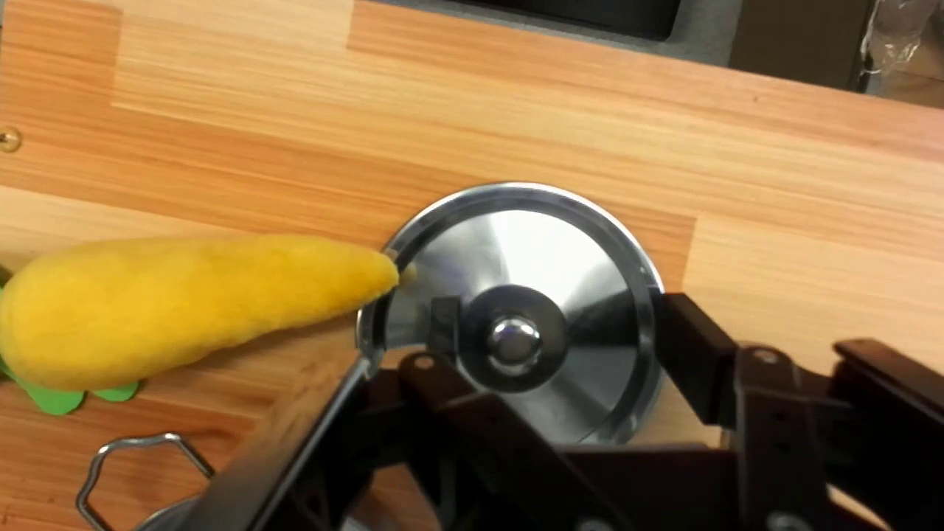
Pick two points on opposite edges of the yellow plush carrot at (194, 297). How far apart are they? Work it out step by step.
True size ≈ 3.3 cm
Edges: (178, 239), (210, 351)
Size in the image = √((210 − 178)² + (351 − 239)²) = 116 px
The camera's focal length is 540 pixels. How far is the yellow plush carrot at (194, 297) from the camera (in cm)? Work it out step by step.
Distance = focal length × true size ÷ size in the image = 540 × 3.3 ÷ 116 = 15.4 cm
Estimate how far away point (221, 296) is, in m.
0.147
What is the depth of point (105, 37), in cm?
17.2
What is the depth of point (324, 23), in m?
0.172
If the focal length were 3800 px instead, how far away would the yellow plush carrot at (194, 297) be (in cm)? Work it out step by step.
Distance = focal length × true size ÷ size in the image = 3800 × 3.3 ÷ 116 = 108.1 cm
